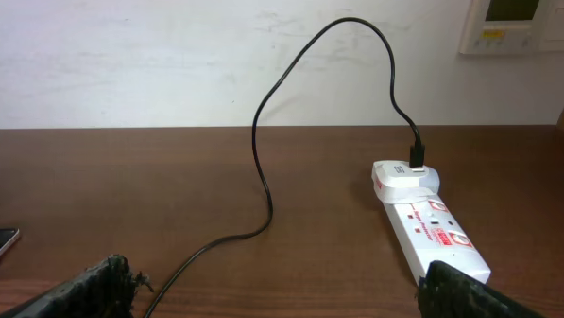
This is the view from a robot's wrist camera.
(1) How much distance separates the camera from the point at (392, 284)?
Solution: 29.1 cm
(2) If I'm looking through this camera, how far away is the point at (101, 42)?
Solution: 54.7 cm
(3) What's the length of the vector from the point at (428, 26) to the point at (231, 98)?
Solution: 38.0 cm
